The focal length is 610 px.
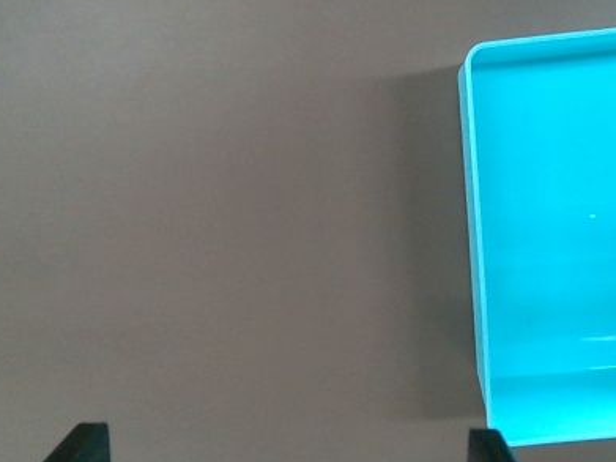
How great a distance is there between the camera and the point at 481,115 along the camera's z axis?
0.54 m

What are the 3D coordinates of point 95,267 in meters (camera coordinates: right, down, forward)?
(-0.204, 0.035, 0.597)

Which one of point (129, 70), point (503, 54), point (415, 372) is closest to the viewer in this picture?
point (503, 54)

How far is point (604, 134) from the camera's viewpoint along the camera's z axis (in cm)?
52.9

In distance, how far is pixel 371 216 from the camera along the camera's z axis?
56.3 centimetres

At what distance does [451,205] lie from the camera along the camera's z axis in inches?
21.84

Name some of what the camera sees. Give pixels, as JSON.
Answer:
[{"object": "cyan bin", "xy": [476, 246]}]

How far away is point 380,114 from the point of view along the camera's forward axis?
0.54 metres

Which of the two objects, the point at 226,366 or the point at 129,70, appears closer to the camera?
the point at 129,70

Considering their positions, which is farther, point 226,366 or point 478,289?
point 226,366

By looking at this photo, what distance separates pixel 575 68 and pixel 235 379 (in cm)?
43.0

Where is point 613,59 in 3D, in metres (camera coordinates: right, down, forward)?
(0.266, -0.150, 0.514)

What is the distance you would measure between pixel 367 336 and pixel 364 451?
123 millimetres

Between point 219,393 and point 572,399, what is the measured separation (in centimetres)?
33.4

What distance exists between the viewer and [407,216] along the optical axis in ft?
1.84

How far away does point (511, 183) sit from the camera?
54.6 centimetres

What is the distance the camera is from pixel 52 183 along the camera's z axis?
22.93 inches

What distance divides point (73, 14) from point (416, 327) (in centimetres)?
42.5
